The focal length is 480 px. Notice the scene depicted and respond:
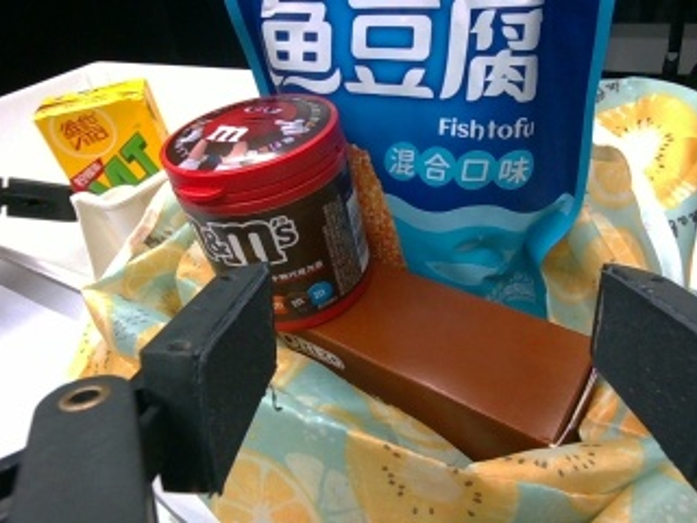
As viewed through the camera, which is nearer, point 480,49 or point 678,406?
point 678,406

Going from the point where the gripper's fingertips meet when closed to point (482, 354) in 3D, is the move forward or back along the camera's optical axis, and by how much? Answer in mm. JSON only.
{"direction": "forward", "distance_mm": 57}

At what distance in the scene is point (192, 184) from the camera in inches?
6.21

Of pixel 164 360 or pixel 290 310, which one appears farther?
pixel 290 310

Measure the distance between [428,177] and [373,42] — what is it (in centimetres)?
5.5

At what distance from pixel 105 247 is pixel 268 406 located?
16.8 cm

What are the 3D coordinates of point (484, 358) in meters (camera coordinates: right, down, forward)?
(0.049, 0.035, 0.166)

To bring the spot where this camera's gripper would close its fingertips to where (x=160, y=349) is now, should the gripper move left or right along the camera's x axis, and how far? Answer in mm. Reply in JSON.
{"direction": "left", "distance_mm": 45}

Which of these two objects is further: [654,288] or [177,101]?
[177,101]

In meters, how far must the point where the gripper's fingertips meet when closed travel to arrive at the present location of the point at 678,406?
0.06

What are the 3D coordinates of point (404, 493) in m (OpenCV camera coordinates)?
(0.016, 0.065, 0.132)

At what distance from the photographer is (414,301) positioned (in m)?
0.19

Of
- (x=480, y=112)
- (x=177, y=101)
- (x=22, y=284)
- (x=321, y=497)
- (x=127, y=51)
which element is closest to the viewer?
(x=321, y=497)

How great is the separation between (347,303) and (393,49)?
10.0cm

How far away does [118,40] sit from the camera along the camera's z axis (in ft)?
4.68

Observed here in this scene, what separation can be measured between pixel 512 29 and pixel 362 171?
0.265ft

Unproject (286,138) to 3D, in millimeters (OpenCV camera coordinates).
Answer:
(-20, -41, 158)

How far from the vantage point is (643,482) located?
12.3 cm

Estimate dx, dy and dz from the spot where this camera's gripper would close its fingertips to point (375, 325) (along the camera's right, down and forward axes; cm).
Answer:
(-0.8, 1.9, 7.7)

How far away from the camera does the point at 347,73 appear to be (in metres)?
0.19

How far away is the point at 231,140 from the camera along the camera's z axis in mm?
162

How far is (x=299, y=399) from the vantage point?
6.79 inches

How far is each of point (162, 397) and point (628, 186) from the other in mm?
152

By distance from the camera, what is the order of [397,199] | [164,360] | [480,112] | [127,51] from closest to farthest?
[164,360]
[480,112]
[397,199]
[127,51]

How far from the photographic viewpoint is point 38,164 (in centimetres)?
48.2

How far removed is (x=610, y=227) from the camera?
0.17 m
